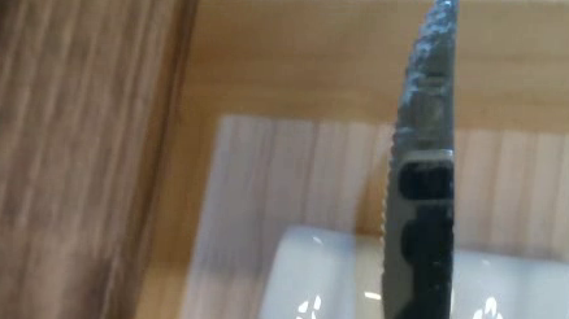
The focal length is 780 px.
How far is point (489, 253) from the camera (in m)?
0.286
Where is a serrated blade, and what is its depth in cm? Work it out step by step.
Location: (418, 213)
Edges: (390, 166), (452, 167)
Span in the image = √((452 − 390)² + (167 − 166)²) = 62 px
Actual span ≈ 1.2 cm
Depth = focal length × actual span ÷ span in the image = 780 × 1.2 ÷ 62 = 15.1 cm
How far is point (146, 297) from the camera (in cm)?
31.5
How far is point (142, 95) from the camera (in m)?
0.207
